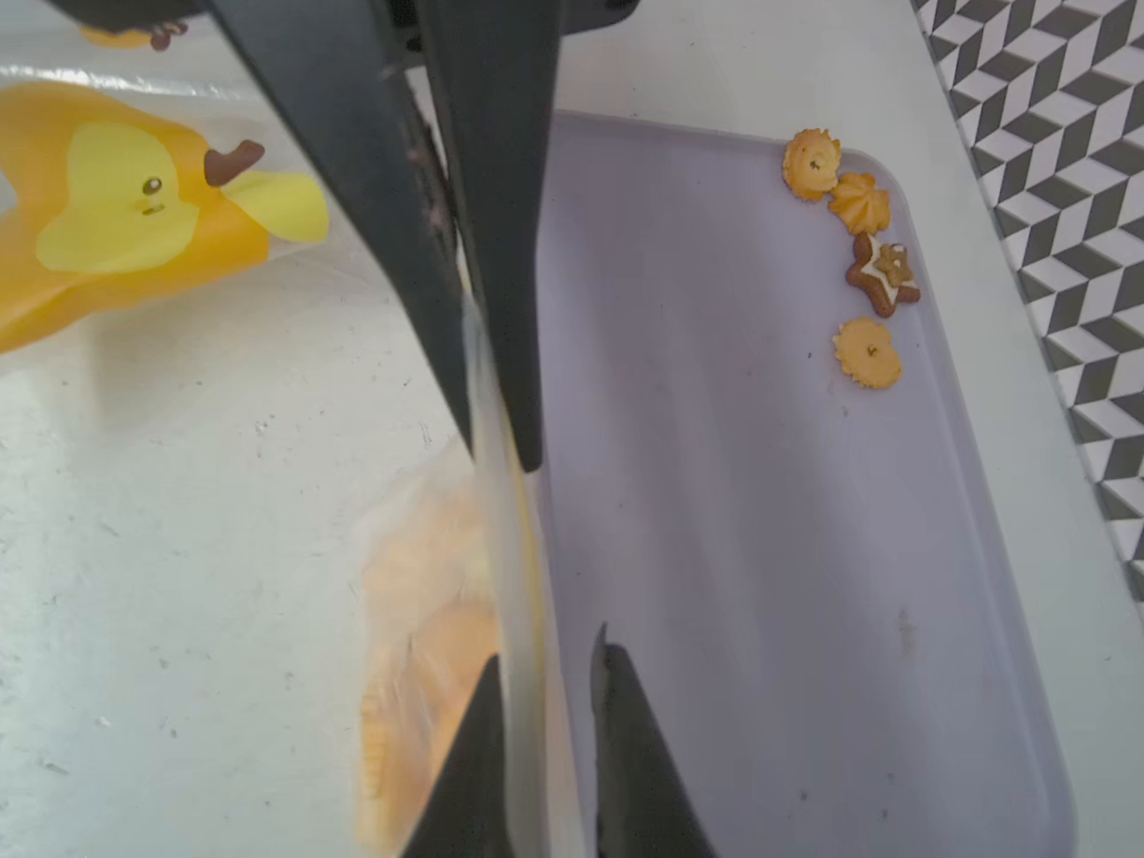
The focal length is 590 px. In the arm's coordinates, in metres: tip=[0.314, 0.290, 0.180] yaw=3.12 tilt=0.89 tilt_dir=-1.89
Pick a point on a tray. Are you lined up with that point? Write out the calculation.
Tray: at (774, 578)
Where the gripper would land if it went straight down: (360, 625)
Gap right in the image ~ 0.211 m
Gap up in the image ~ 0.021 m
Image right, in the arm's axes = (cos(yaw), sin(yaw)) = (cos(3.12), sin(3.12)) = (-1.000, 0.022)
Image up, in the arm's axes = (-sin(yaw), cos(yaw)) = (-0.022, -1.000)
Move = gap right * image right + gap up * image up = 0.211 * (-1.000, 0.022) + 0.021 * (-0.022, -1.000) = (-0.211, -0.016) m
New position = tip + move = (0.314, 0.290) + (-0.211, -0.016) = (0.103, 0.274) m
Distance to move = sqrt((-0.211)**2 + (-0.016)**2) = 0.212 m
Lined up (within 0.02 m)? 0.212 >= 0.02, so no
